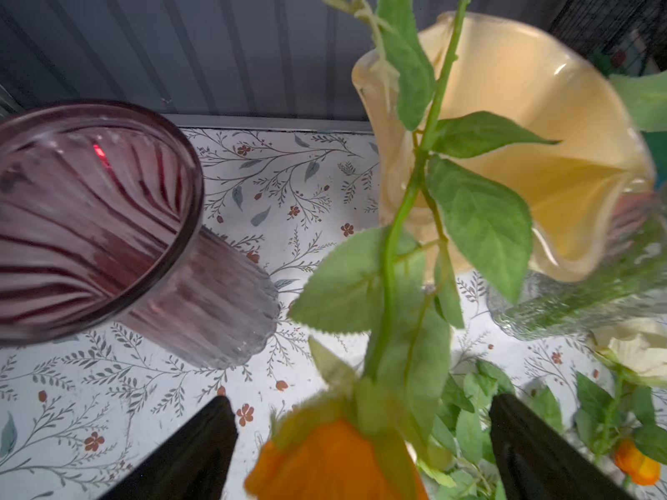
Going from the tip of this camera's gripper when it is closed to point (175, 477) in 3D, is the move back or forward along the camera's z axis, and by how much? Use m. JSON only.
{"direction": "back", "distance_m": 0.025}

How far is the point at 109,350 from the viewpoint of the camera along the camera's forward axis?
0.30 m

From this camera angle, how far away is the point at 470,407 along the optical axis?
256mm

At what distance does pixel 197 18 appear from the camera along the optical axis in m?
0.32

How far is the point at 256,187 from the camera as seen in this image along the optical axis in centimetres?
36.5

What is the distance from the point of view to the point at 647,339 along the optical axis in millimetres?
254

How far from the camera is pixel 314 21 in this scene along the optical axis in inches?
12.51

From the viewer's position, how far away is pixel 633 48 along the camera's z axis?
0.29 meters

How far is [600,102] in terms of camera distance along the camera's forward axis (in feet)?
0.43

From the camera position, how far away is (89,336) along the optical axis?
0.30 metres

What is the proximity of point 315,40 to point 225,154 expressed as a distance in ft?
0.57

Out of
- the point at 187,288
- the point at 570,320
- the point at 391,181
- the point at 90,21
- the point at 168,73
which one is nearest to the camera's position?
the point at 391,181

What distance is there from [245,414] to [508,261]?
0.27m

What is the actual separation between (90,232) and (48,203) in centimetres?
1.9

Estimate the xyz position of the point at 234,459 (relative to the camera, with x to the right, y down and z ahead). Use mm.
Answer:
(-87, 177, 264)

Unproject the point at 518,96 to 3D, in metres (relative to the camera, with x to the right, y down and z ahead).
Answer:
(0.115, -0.089, 0.163)

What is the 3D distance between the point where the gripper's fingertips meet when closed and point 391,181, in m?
0.08

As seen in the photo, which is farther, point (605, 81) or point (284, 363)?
point (284, 363)

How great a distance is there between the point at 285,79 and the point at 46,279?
34.1cm

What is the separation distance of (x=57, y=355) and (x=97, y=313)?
27.6cm

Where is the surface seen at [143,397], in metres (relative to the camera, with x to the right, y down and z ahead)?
(-0.176, 0.129, 0.281)

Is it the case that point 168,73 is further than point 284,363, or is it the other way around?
point 168,73

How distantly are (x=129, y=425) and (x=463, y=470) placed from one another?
0.30 metres

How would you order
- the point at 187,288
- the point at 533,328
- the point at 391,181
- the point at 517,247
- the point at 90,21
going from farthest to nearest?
the point at 90,21 > the point at 533,328 > the point at 187,288 > the point at 391,181 > the point at 517,247

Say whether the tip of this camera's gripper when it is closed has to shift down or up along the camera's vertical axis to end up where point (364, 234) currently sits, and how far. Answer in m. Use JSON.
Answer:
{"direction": "up", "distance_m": 0.056}

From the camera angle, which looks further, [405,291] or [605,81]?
[605,81]

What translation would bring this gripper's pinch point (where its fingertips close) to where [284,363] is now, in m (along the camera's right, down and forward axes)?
(-0.057, 0.058, 0.198)
